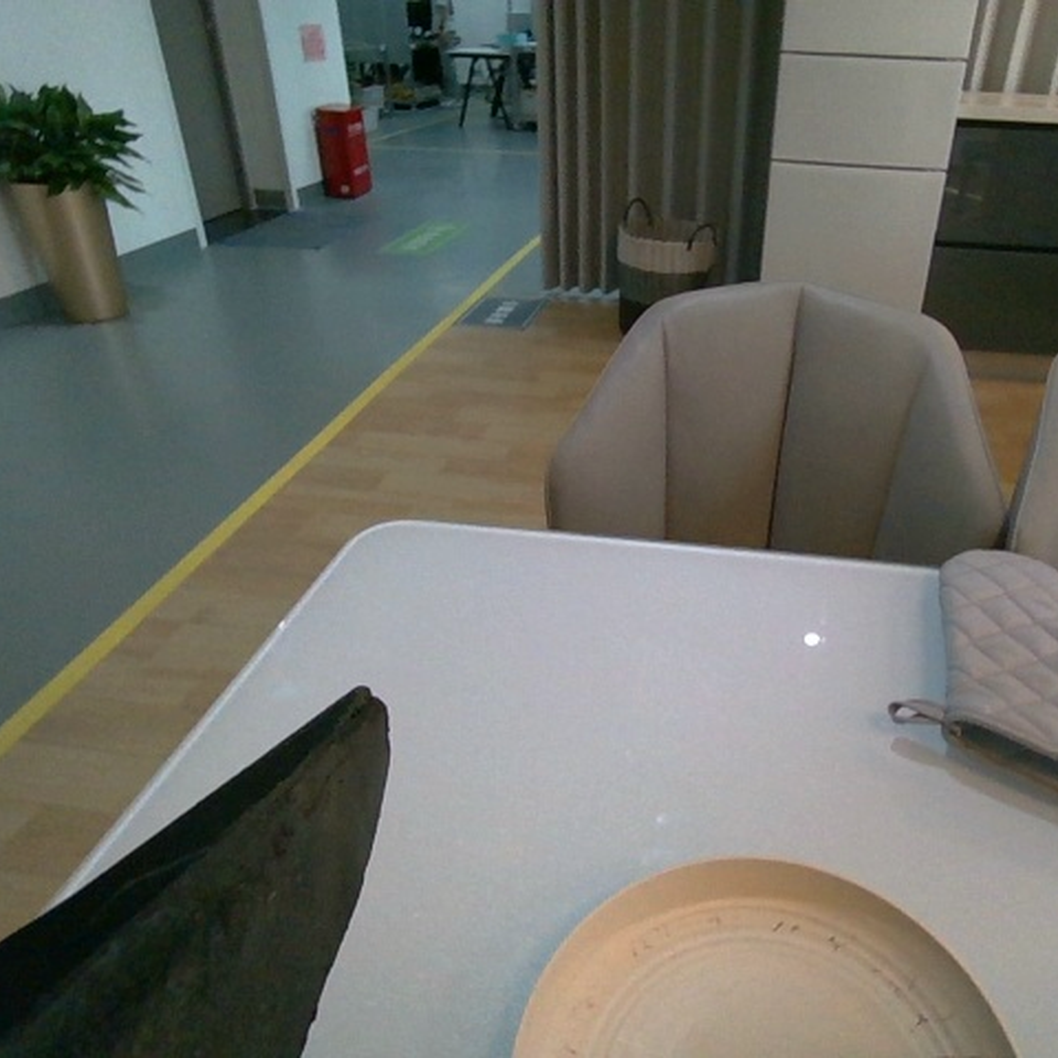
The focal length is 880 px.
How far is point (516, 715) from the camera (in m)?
0.61
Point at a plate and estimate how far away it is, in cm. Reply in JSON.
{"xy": [763, 970], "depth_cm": 44.0}
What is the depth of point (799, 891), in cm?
46.2
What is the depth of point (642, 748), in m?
0.59
